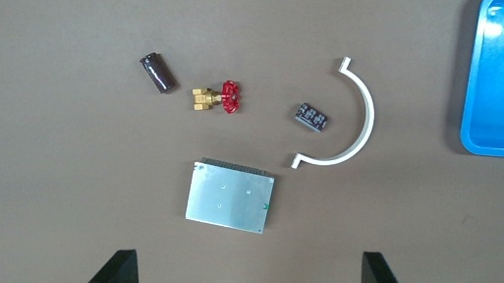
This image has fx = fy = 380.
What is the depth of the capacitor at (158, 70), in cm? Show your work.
Actual size ~ 6.6 cm
Edges: (148, 55), (171, 91)
Apparent size = sqrt((171 - 148)**2 + (91 - 55)**2) = 43 px
Depth = focal length * actual size / apparent size = 380 * 6.6 / 43 = 58.3 cm
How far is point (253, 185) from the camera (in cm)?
61.6
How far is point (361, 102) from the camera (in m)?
0.63
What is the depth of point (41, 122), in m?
0.63
